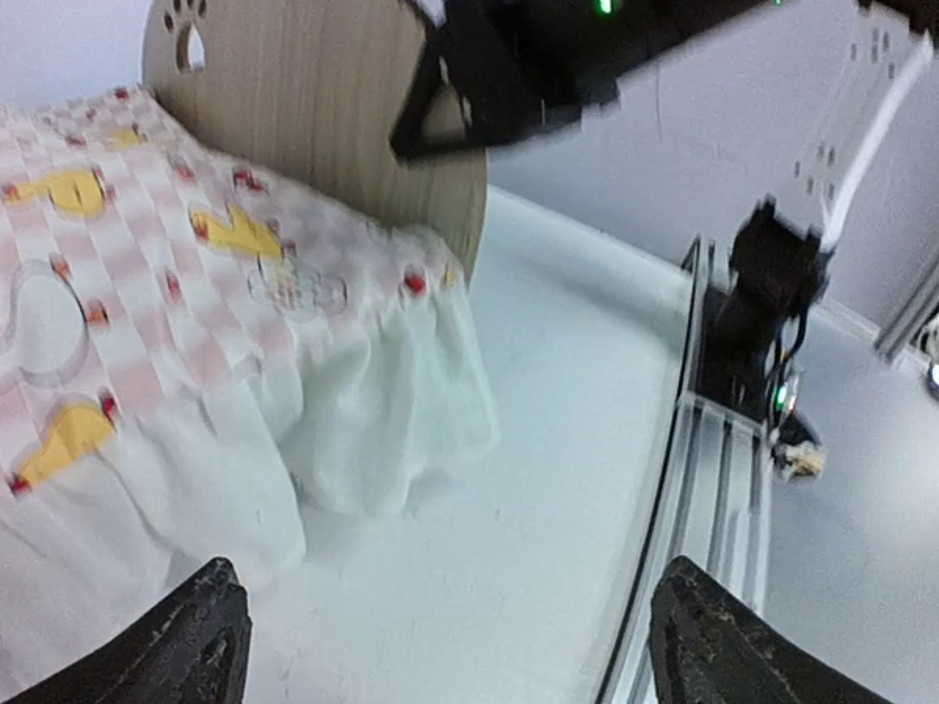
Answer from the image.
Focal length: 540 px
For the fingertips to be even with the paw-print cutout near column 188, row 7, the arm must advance 10.7 inches.
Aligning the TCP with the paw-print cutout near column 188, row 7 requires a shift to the left.
